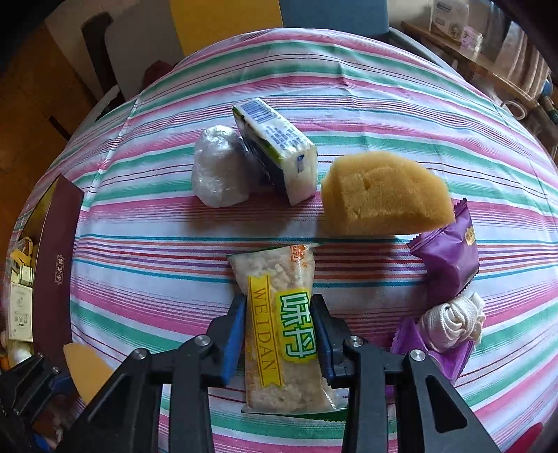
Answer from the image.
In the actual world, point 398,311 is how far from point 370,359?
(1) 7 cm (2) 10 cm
1
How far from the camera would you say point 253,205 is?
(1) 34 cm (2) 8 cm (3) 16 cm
3
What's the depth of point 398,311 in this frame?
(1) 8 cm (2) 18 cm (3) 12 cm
3
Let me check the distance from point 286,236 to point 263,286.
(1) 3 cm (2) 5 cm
2
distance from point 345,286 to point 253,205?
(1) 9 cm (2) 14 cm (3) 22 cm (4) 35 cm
1
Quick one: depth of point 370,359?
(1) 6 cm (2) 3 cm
1
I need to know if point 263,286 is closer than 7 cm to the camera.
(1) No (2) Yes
1
